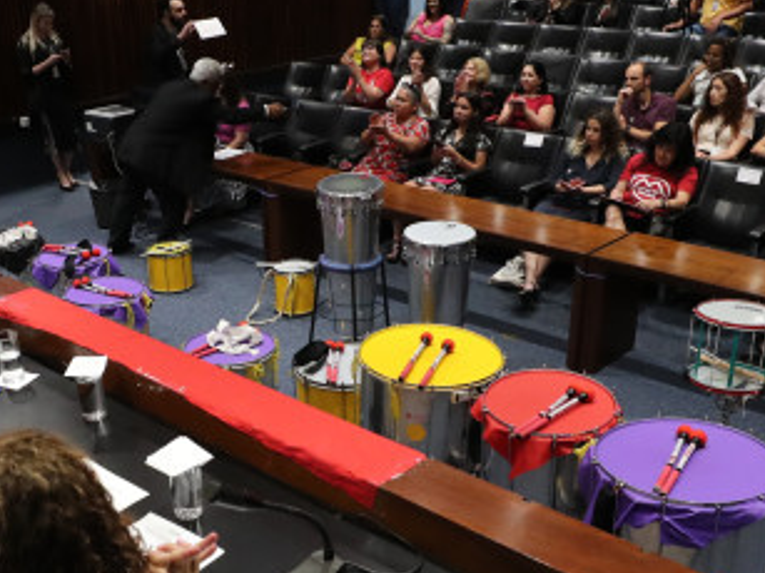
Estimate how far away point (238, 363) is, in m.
3.73
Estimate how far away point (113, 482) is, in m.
2.32
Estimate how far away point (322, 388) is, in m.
3.62
